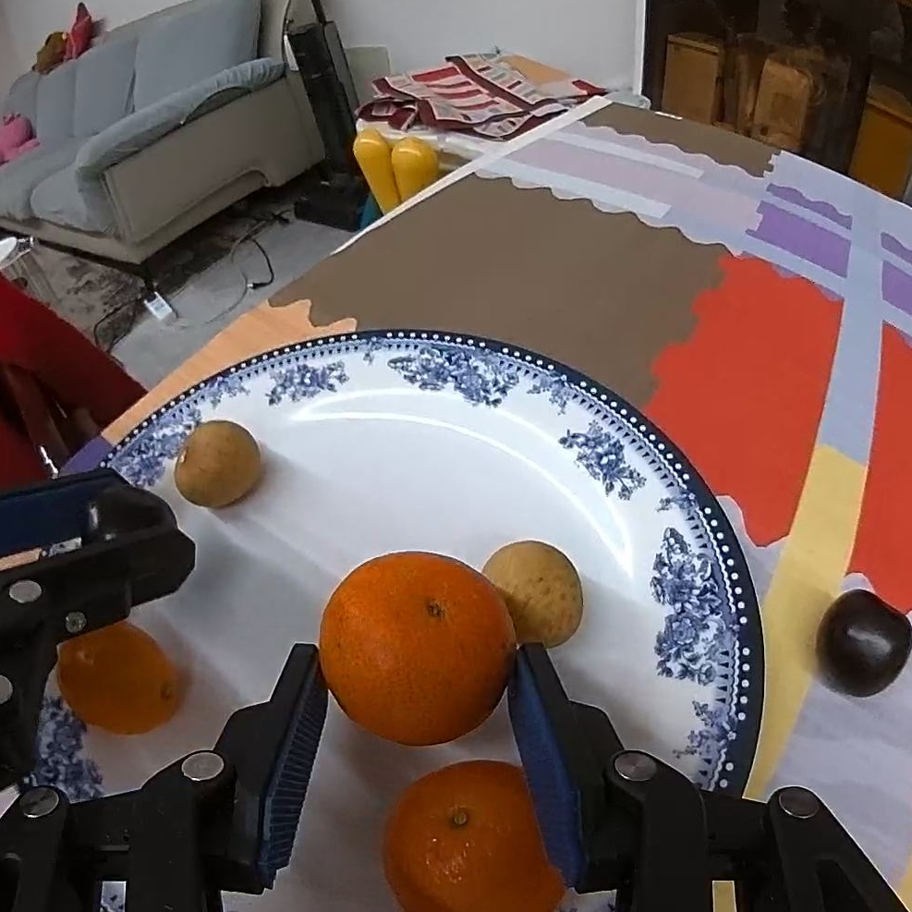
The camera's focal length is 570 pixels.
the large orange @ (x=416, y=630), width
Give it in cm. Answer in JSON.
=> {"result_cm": 4.0}
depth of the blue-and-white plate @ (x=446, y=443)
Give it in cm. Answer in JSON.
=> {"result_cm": 18.4}
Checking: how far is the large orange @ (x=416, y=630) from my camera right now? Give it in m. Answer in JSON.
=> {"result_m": 0.107}
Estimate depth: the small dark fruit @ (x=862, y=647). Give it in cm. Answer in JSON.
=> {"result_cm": 11.4}
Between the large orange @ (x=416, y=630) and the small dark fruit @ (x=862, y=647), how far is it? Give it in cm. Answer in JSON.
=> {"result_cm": 11.9}
